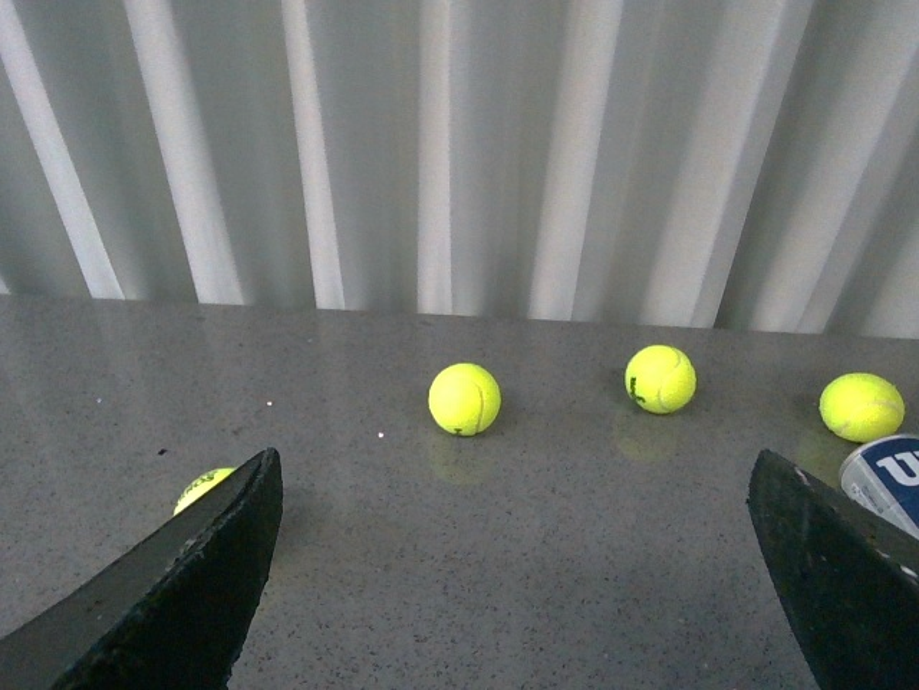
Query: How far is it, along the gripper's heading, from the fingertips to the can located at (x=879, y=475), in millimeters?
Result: 228 mm
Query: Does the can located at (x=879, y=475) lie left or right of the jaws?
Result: right
